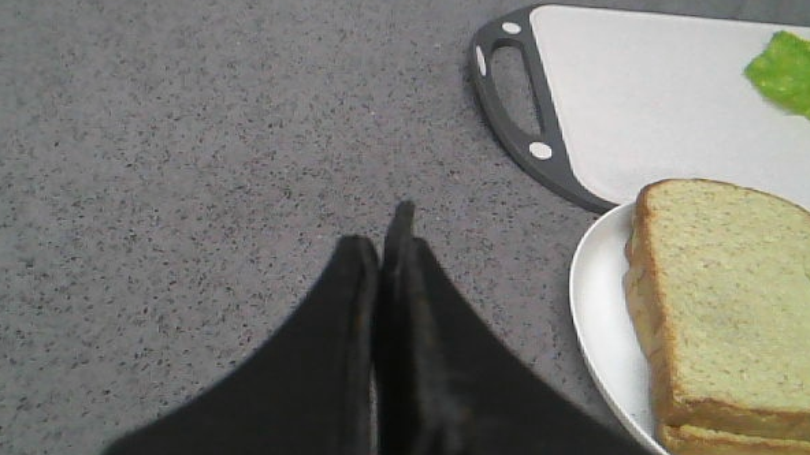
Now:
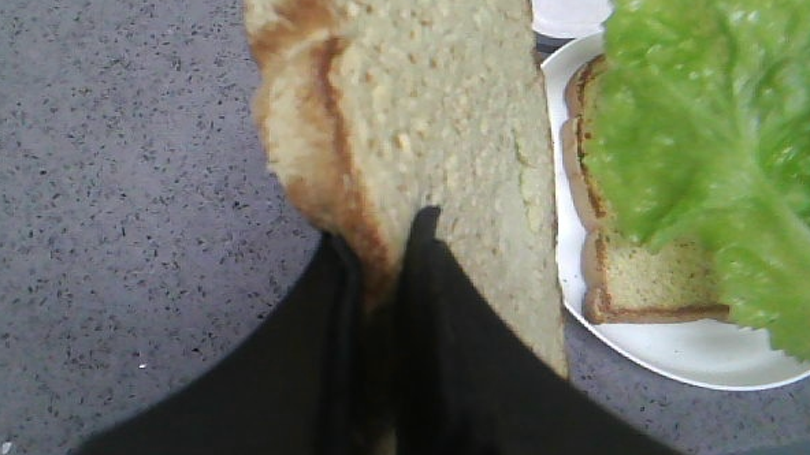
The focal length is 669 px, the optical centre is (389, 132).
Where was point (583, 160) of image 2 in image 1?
[646, 294]
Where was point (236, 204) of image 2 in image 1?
hidden
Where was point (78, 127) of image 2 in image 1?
[200, 232]
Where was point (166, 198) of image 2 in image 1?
[264, 295]
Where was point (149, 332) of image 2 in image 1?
hidden
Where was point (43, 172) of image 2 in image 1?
[166, 263]
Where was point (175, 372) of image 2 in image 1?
hidden
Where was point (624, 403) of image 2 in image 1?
out of view
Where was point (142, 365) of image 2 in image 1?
hidden
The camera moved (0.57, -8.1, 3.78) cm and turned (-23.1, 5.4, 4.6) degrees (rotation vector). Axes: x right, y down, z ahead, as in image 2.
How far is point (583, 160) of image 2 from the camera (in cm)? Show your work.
Match in image 1: (646, 294)
Lens distortion: small
Without the rotation = (646, 294) rotated by (23.1, -5.4, -4.6) degrees = (574, 2)
Disparity in y = 2 − 160 = -158 px
Pixels from centre = 2 − 132 = -130 px
Depth = (focal length × move down − pixels from centre × move ahead) ÷ disparity = (669 × (-8.1) − (-130) × 3.78) ÷ (-158) = (-5418.9 − (-491.4)) ÷ (-158) = -4927.5 ÷ (-158) = 31.2 cm
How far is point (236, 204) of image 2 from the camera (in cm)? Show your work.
Match in image 1: hidden, so can't triangulate
Estimated depth ≈ 30.9 cm
